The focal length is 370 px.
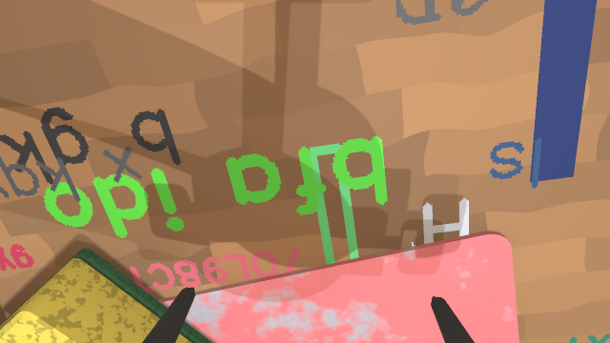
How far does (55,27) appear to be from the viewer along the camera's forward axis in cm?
12.5

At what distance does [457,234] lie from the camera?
0.153 m

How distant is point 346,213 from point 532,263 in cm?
8.3

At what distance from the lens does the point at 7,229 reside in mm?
160

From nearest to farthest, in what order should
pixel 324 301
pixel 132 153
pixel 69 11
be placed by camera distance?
pixel 69 11 < pixel 132 153 < pixel 324 301

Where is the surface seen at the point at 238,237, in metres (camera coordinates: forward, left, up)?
(0.157, 0.028, -0.028)

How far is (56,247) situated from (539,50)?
8.07 inches

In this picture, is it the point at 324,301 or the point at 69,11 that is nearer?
the point at 69,11

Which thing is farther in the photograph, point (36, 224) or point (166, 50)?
point (36, 224)

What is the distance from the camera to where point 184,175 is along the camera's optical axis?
14.6cm

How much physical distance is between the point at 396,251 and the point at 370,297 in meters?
0.026

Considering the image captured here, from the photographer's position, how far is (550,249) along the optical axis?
0.154 meters

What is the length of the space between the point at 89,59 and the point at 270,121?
6.6 centimetres

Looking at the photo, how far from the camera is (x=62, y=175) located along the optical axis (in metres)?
0.148

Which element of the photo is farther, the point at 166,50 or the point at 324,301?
the point at 324,301

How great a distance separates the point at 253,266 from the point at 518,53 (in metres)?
0.130

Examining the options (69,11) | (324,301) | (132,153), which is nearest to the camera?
(69,11)

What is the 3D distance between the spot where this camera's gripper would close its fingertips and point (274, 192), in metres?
0.042

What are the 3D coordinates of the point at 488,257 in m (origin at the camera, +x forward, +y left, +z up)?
(0.154, -0.076, -0.036)

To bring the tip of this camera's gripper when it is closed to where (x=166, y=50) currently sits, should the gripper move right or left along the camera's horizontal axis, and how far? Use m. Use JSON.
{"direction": "left", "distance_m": 0.050}

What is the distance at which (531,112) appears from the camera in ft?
0.430

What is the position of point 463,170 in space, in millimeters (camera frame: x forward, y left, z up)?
(141, -60, 1)

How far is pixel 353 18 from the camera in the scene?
0.396 ft

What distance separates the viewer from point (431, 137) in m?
0.136

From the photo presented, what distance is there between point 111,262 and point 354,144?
11.9 cm

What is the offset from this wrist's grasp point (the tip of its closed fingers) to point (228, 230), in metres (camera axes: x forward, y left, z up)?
(0.021, 0.035, 0.021)
